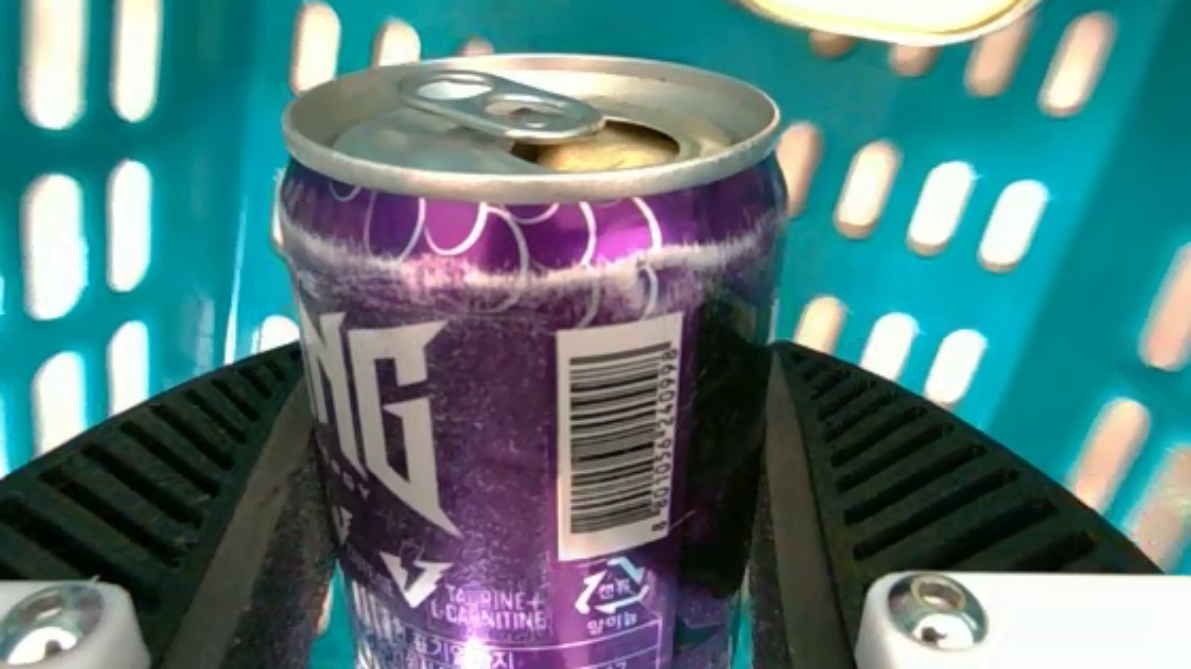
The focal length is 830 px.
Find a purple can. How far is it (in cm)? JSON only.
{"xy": [510, 347], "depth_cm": 7.9}
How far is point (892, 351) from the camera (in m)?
0.197
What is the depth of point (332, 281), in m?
0.082
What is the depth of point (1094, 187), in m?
0.183
